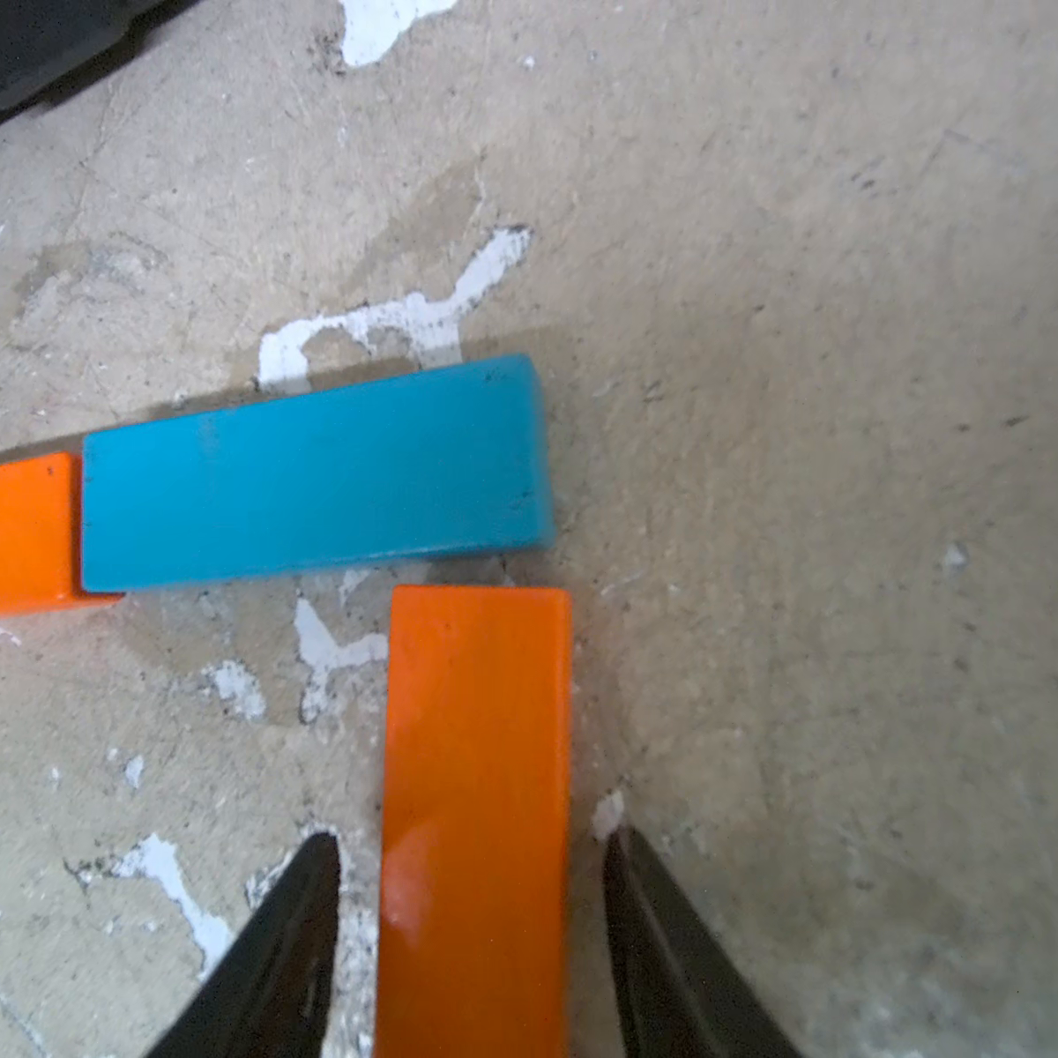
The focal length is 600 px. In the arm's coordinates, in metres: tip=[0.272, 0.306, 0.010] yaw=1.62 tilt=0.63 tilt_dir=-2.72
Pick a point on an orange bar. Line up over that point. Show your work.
Orange bar: pixel (482, 644)
Going straight down, the gripper lands at: (471, 868)
Error right in the picture ≈ 0.004 m
Error up in the picture ≈ 0.034 m
Picture right, in the arm's axes = (cos(yaw), sin(yaw)) = (cos(1.62), sin(1.62)) = (-0.049, 0.999)
Picture up, in the arm's axes = (-sin(yaw), cos(yaw)) = (-0.999, -0.049)
Move = error right · picture right + error up · picture up = 0.004 · (-0.049, 0.999) + 0.034 · (-0.999, -0.049) = (-0.034, 0.002) m
New position = tip + move = (0.272, 0.306) + (-0.034, 0.002) = (0.238, 0.308) m
Distance to move = √((-0.034)² + 0.002²) = 0.034 m
Lined up to begin with (within 0.02 m)? 0.034 ≥ 0.02, so no
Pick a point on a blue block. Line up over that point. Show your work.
Blue block: pixel (399, 468)
Going straight down, the gripper lands at: (471, 868)
Error right in the picture ≈ -0.011 m
Error up in the picture ≈ 0.061 m
Picture right, in the arm's axes = (cos(yaw), sin(yaw)) = (cos(1.62), sin(1.62)) = (-0.049, 0.999)
Picture up, in the arm's axes = (-sin(yaw), cos(yaw)) = (-0.999, -0.049)
Move = error right · picture right + error up · picture up = -0.011 · (-0.049, 0.999) + 0.061 · (-0.999, -0.049) = (-0.060, -0.014) m
New position = tip + move = (0.272, 0.306) + (-0.060, -0.014) = (0.212, 0.292) m
Distance to move = √((-0.060)² + (-0.014)²) = 0.062 m
Lined up to begin with (within 0.02 m)? 0.062 ≥ 0.02, so no
